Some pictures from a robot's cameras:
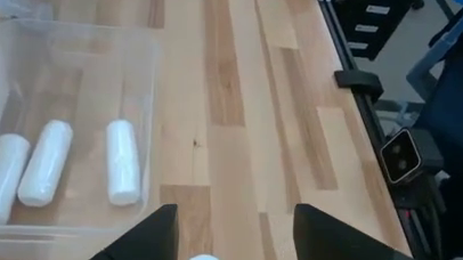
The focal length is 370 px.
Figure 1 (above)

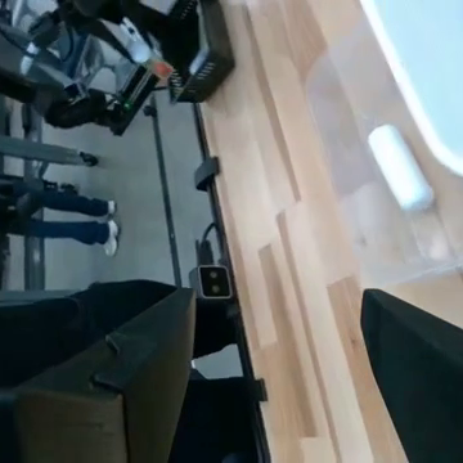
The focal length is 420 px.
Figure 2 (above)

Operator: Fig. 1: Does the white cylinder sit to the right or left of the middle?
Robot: left
